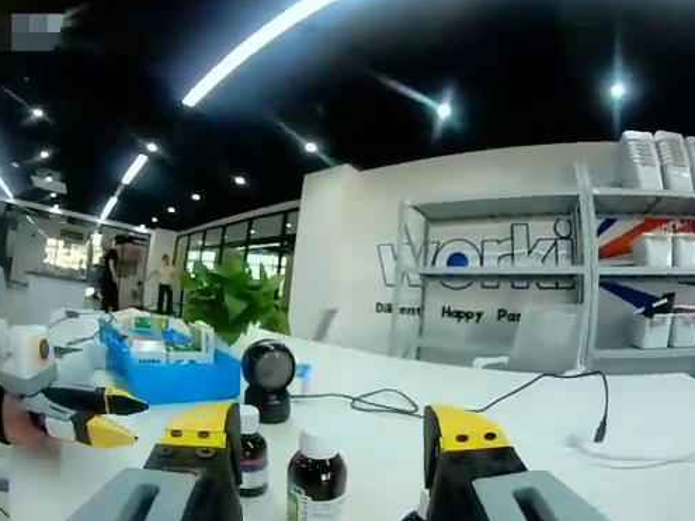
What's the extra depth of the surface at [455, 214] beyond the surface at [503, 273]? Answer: 0.61 metres
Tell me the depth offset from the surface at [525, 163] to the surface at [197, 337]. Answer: -1.82 metres
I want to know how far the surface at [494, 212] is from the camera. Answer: 2.39 metres
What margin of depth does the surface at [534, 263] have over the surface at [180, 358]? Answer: 1.75 metres
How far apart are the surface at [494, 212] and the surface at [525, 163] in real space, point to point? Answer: 0.64 metres
